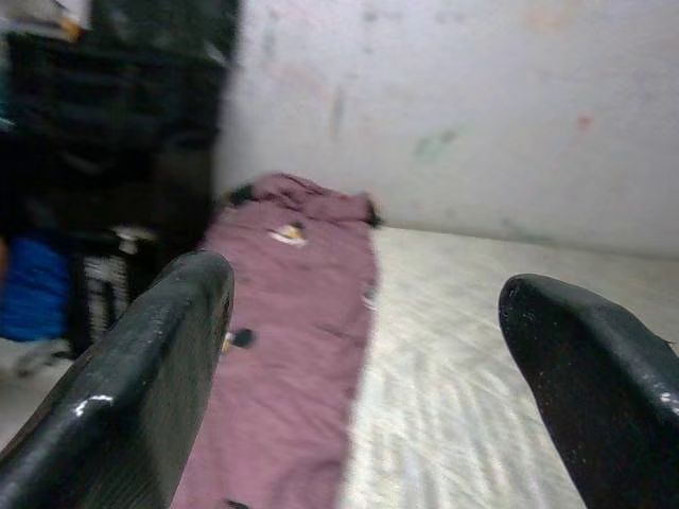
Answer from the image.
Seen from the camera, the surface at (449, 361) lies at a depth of 75 cm.
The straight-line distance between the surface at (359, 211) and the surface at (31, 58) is 84 cm.
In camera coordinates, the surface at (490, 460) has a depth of 56 cm.
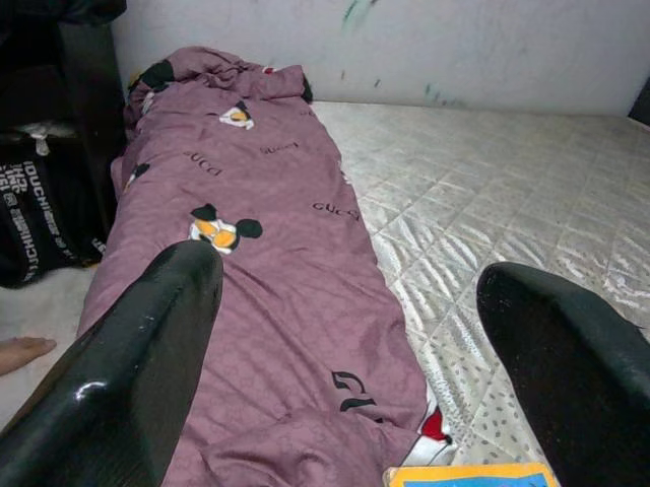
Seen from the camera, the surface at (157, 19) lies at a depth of 112 cm.
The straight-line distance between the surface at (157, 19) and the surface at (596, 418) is 132 cm.
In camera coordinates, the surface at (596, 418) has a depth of 6 cm.
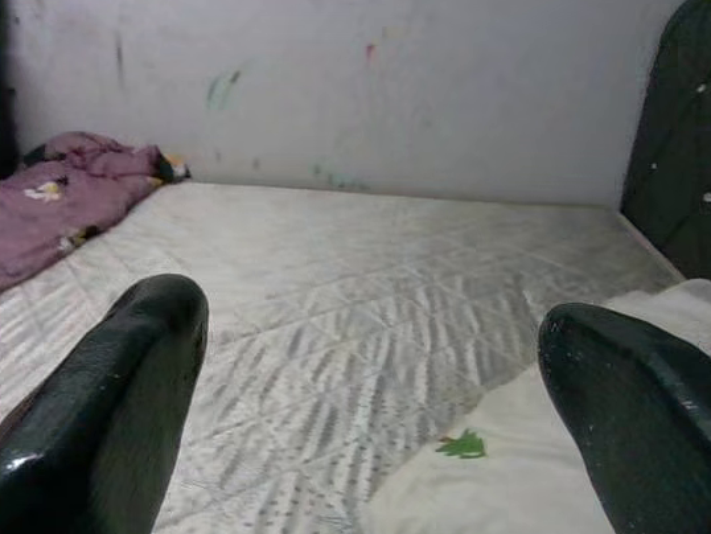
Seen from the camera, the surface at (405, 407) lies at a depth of 71 cm.
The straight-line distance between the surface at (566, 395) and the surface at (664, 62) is 142 cm.
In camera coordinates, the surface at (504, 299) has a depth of 98 cm.
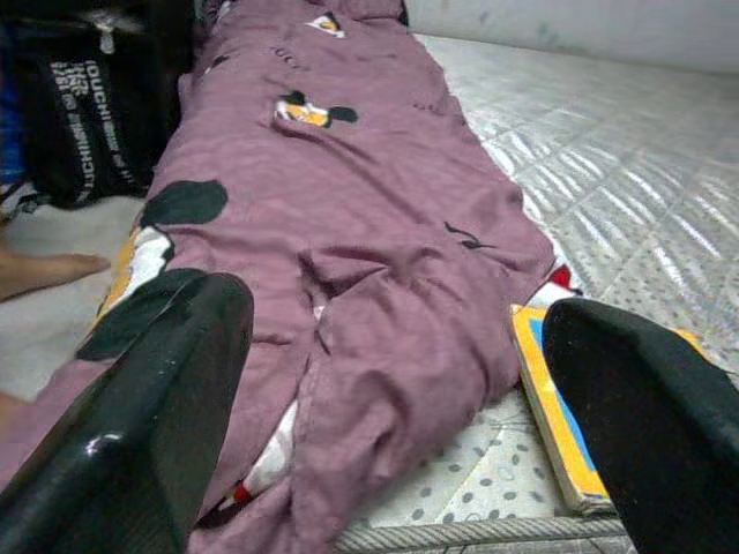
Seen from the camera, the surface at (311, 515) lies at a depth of 22 cm.
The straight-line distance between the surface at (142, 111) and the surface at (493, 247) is 94 cm.
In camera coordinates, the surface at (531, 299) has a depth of 40 cm.
